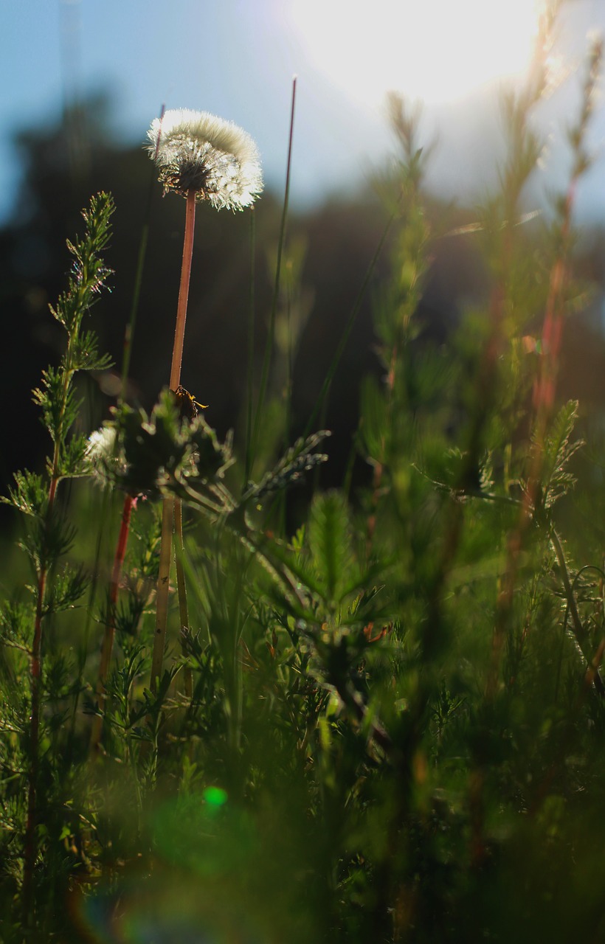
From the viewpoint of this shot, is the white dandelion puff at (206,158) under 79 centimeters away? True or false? True.
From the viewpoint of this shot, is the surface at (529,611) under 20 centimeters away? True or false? False.
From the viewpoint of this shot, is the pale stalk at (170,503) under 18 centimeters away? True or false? False.
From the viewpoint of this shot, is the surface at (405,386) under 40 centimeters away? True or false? True.
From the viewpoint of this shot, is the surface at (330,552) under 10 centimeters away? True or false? False.
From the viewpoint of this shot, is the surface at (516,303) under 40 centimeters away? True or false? True.
